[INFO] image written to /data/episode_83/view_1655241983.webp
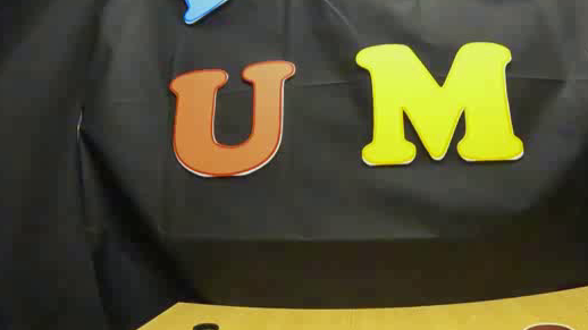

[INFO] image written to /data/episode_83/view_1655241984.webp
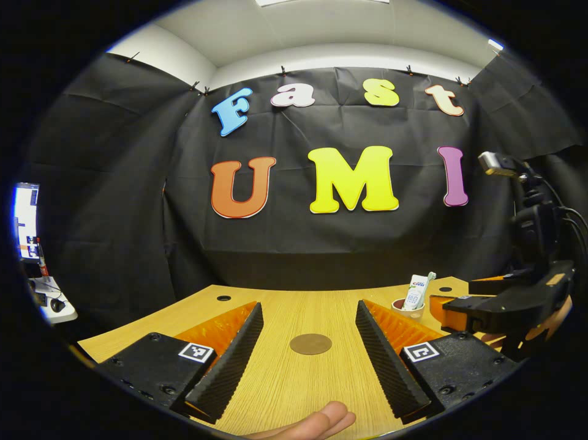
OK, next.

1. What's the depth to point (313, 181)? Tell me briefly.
The depth is 766 mm.
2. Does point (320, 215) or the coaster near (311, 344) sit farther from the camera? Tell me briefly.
Point (320, 215) is further away.
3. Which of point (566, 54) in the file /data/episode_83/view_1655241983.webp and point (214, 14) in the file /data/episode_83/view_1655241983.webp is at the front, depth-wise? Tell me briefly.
Point (566, 54) in the file /data/episode_83/view_1655241983.webp, by the look of it.
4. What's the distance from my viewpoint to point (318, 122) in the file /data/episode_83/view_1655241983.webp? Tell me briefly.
Approximately 776 mm.
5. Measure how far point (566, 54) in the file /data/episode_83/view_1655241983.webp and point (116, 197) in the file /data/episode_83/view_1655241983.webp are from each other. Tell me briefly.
Around 1155 mm.
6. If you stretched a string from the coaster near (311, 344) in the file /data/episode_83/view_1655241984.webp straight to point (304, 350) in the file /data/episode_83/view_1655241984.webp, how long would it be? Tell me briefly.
Somewhere around 29 mm.
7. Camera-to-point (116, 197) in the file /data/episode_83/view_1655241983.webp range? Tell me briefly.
Roughly 806 mm from the viewpoint.
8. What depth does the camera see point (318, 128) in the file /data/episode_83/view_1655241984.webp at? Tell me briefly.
The camera is 782 mm from point (318, 128) in the file /data/episode_83/view_1655241984.webp.
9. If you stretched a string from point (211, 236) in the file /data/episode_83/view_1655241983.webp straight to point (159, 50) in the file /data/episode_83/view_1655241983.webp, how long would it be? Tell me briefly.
Somewhere around 551 mm.
